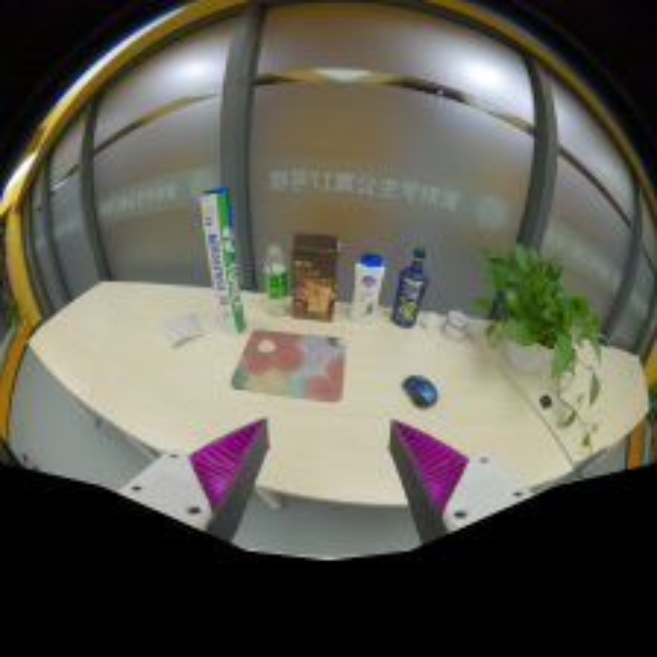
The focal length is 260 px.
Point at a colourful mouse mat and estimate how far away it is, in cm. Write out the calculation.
Position in the image: (288, 362)
Opposite edges: (240, 360), (342, 370)
Size in pixels = √((342 - 240)² + (370 - 360)²) = 102 px
True size ≈ 25.3 cm
Depth = focal length × true size / size in pixels = 260 × 25.3 / 102 = 64.5 cm
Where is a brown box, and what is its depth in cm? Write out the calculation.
Position in the image: (315, 274)
Opposite edges: (294, 278), (335, 278)
Size in pixels = 335 - 294 = 41 px
True size ≈ 10.8 cm
Depth = focal length × true size / size in pixels = 260 × 10.8 / 41 = 68.5 cm
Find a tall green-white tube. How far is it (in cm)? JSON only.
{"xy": [224, 268], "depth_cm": 55.2}
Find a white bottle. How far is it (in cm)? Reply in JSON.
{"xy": [371, 285], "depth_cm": 67.1}
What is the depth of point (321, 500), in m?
0.380
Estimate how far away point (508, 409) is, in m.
0.515
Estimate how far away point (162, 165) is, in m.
0.648
